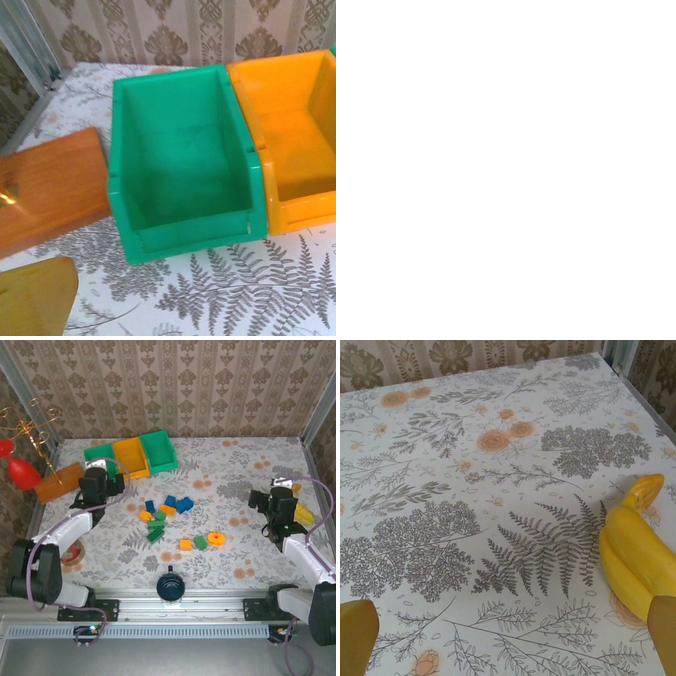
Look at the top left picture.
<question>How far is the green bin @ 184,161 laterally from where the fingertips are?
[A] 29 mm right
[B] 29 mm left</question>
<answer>[B] 29 mm left</answer>
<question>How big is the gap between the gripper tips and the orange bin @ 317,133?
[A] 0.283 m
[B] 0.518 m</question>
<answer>[A] 0.283 m</answer>
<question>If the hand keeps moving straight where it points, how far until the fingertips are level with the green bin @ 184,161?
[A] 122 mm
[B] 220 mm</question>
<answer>[B] 220 mm</answer>
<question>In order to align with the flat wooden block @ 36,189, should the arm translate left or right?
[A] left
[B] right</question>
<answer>[A] left</answer>
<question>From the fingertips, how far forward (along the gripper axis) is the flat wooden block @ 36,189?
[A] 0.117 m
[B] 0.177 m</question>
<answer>[B] 0.177 m</answer>
